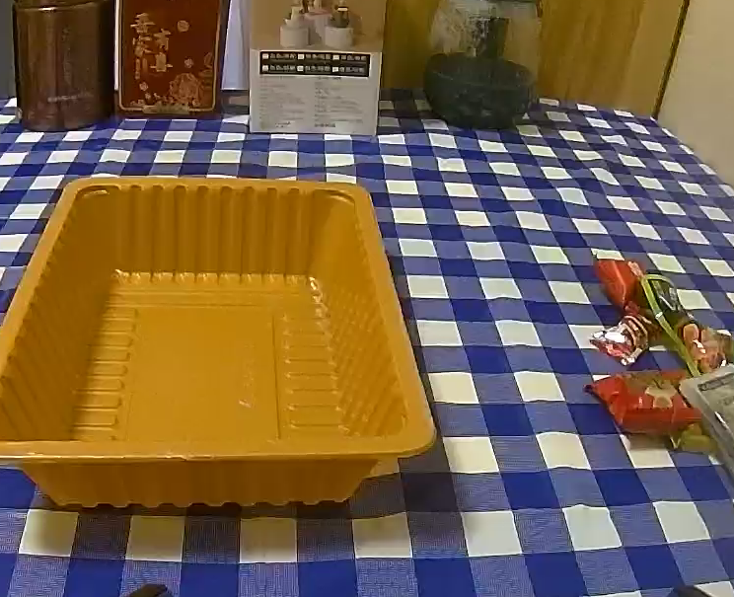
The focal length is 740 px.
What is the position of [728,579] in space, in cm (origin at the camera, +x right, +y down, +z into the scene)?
(18.6, 14.0, 32.5)

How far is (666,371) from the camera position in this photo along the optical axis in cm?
44.2

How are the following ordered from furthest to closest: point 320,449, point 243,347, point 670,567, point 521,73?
point 521,73
point 243,347
point 670,567
point 320,449

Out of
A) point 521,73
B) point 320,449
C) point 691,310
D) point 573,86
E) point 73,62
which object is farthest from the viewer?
point 573,86

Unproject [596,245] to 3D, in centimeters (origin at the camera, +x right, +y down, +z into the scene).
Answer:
(19.4, -4.9, 60.9)

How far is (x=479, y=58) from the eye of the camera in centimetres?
76.0

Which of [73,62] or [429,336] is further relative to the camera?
[73,62]

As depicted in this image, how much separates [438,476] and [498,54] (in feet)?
1.75

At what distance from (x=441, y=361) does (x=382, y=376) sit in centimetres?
9.6

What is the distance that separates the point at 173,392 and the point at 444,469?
16.2 centimetres

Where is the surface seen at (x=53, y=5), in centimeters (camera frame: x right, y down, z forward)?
(-31.8, -30.7, 66.2)

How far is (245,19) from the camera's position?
780 mm

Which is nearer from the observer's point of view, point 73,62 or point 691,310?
point 691,310

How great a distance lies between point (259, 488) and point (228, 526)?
0.03m

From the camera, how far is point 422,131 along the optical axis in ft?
2.56

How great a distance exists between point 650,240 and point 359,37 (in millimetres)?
338

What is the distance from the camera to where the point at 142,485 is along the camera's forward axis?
31.9cm

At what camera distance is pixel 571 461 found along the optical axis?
0.39 meters

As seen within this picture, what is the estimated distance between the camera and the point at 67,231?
443 mm

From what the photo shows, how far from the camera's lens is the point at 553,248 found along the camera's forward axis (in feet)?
1.95

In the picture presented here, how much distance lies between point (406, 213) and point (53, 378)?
1.109 ft

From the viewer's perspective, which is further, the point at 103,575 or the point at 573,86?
the point at 573,86

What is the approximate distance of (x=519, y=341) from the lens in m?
0.48
